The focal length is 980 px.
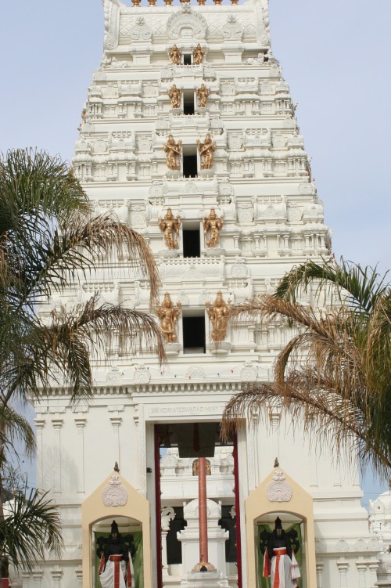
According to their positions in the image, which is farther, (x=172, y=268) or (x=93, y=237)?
(x=172, y=268)

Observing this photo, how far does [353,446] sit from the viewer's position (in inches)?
529

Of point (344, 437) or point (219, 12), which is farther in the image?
point (219, 12)

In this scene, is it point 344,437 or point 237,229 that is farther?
point 237,229

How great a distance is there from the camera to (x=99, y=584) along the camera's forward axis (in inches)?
760

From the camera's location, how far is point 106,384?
22.1 metres

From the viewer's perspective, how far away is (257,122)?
27.9m

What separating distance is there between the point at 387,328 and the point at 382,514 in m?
40.2

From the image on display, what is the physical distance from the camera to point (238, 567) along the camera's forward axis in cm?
2156

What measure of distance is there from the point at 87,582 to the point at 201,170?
11448mm

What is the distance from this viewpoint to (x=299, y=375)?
1360 centimetres

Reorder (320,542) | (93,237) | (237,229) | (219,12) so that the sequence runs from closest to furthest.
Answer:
(93,237)
(320,542)
(237,229)
(219,12)

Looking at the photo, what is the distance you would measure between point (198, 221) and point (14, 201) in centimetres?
1306

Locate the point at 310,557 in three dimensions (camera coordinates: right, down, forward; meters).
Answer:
(2.24, 5.13, 19.13)

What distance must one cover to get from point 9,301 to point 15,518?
269cm

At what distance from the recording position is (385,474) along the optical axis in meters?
12.7

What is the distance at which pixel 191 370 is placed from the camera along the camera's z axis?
21836 mm

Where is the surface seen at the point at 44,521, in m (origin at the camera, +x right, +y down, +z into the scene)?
(-2.11, 3.17, 13.70)

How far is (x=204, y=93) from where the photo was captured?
27819 mm

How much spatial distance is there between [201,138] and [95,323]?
13.9 m

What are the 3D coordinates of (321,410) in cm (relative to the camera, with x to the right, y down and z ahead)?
(172, 159, 1345)

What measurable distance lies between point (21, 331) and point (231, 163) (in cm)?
1545

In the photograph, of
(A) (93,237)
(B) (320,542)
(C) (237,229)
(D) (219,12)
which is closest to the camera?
(A) (93,237)
